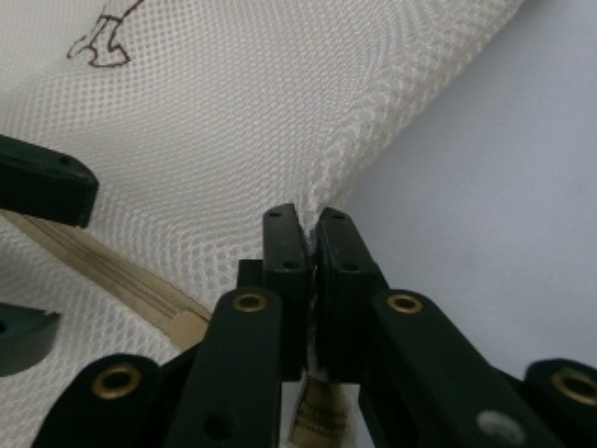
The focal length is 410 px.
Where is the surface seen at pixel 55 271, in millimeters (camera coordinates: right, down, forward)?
(-85, 17, 136)

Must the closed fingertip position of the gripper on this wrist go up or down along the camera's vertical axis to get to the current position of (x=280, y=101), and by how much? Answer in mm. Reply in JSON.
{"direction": "up", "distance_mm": 59}

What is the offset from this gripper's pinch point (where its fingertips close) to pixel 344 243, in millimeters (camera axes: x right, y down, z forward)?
(9, -2, -27)

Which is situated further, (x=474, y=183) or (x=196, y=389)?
(x=474, y=183)

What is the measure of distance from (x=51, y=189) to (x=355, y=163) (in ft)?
0.262

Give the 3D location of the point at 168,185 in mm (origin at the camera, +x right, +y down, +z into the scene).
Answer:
(-55, -16, 168)

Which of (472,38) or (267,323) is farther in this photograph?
(472,38)

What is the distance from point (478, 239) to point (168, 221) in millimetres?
115

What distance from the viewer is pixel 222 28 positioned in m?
0.195

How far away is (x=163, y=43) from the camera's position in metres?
0.196

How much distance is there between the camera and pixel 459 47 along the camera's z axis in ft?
0.471

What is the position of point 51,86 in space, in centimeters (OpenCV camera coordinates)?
(-12.5, -6.9, 19.5)

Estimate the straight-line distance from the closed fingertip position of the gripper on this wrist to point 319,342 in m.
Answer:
0.035

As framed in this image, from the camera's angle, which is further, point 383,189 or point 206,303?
point 383,189

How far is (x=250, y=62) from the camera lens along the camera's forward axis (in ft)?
0.617

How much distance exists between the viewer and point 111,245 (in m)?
0.142

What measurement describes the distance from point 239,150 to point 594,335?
14.2cm

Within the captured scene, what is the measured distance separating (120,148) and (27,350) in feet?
0.426

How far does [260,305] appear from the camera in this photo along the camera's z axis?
0.229 ft

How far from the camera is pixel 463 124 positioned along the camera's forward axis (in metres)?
0.177

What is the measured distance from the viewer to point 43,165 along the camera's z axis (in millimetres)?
93

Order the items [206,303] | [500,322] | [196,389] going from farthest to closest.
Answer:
[500,322] > [206,303] > [196,389]

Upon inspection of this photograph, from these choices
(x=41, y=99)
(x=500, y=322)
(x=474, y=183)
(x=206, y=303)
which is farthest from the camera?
(x=41, y=99)

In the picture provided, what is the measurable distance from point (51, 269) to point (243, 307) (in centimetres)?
10.2

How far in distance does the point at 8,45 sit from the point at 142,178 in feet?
0.479

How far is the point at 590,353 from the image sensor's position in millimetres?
132

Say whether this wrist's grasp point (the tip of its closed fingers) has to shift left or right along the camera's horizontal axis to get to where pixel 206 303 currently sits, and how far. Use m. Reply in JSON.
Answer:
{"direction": "left", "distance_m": 0.027}
